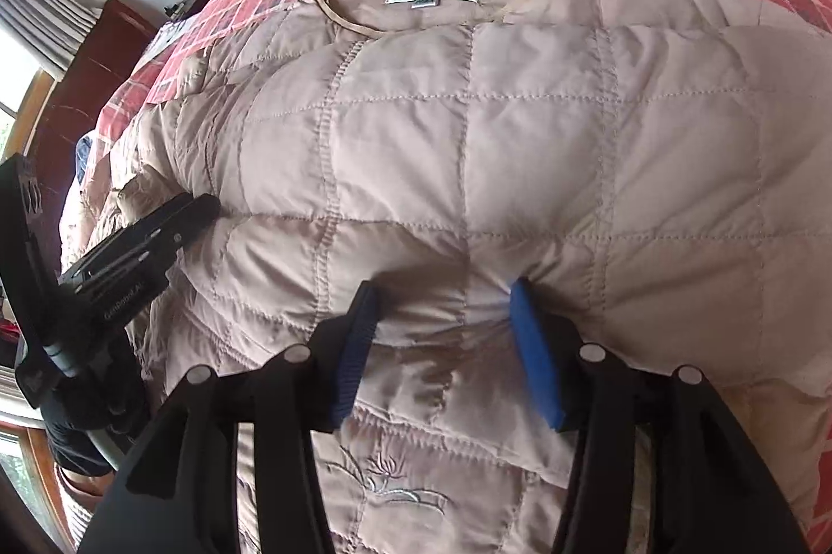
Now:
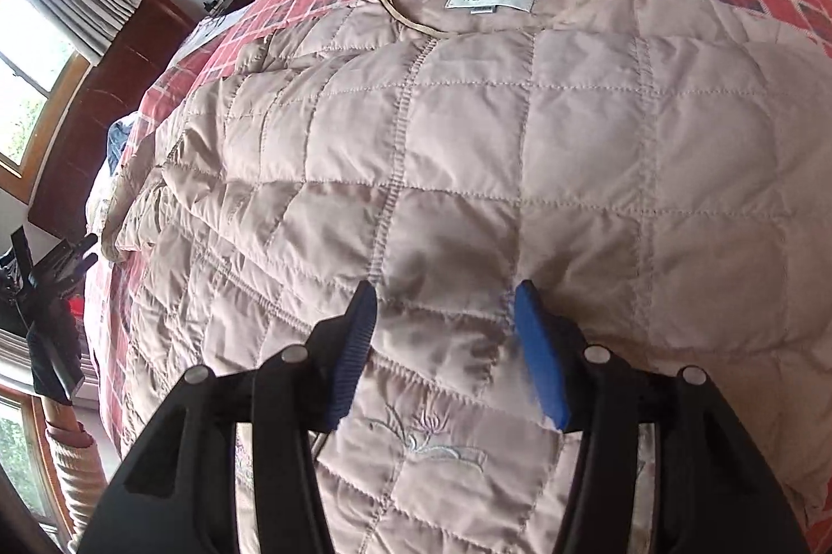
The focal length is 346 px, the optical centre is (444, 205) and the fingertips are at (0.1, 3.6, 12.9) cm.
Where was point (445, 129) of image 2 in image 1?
[373, 157]
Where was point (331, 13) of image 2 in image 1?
[270, 17]
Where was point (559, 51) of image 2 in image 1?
[503, 51]
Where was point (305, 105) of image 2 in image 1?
[233, 134]
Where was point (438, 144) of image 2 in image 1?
[367, 174]
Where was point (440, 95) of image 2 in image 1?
[364, 115]
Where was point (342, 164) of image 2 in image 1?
[276, 199]
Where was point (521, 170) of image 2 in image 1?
[463, 199]
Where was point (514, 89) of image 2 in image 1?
[448, 103]
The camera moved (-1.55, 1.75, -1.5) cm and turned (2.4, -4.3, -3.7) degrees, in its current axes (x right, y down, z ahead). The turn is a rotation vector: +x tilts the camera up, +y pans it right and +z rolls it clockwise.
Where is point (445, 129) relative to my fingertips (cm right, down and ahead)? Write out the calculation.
In image 1: (373, 157)
Lens distortion: small
Corrected for the turn = (373, 157) rotated by (-2.4, 4.3, 3.7) degrees = (403, 169)
Shift in x = 403 − 445 = -42 px
Pixels from centre = 403 − 444 = -41 px
Depth = (focal length × move right − pixels from centre × move ahead) / shift = (346 × (-1.55) − (-41) × (-1.5)) / (-42) = (-536.3 − 61.5) / (-42) = -597.8 / (-42) = 14.2 cm
Right of the camera = (x − centre x) × depth / focal length = (445 − 444) × 14.2 / 346 = 0.0 cm
Down from the camera = (y − centre y) × depth / focal length = (129 − 205) × 14.2 / 346 = -3.1 cm
From the fingertips = (right, down, depth) − fingertips = (0.0, -3.1, 14.2) − (0.1, 3.6, 12.9) = (-0.1, -6.7, 1.3) cm
Between the fingers? no
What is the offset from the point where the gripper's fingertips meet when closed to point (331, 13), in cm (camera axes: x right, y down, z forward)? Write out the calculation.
In image 1: (270, 17)
Lens distortion: too large to triangulate
Estimated depth ≈ 25.5 cm
Right of the camera ≈ -9.8 cm
Down from the camera ≈ -16.7 cm
From the fingertips = (right, down, depth) − fingertips = (-9.8, -16.7, 25.5) − (0.1, 3.6, 12.9) = (-9.9, -20.3, 12.6) cm
Between the fingers? no
